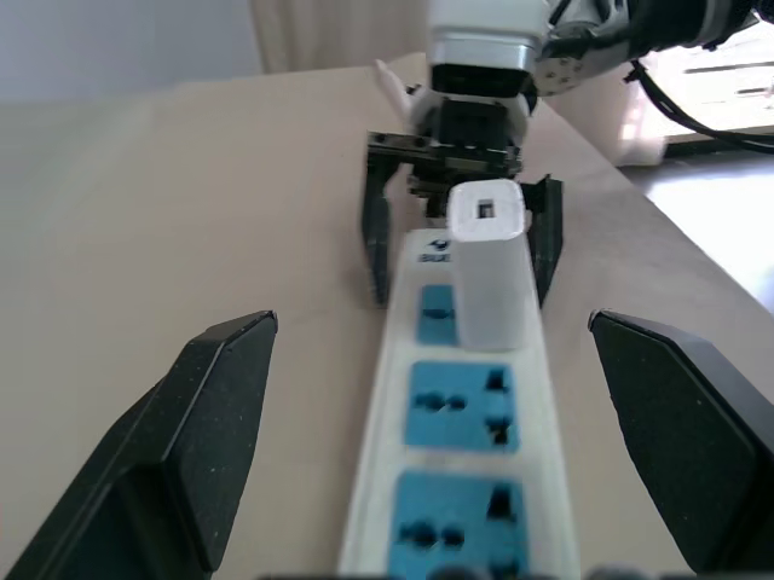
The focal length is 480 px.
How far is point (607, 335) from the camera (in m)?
0.097
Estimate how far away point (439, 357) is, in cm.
16.6
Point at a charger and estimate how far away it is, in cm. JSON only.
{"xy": [491, 272], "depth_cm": 14.9}
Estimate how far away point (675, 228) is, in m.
0.267
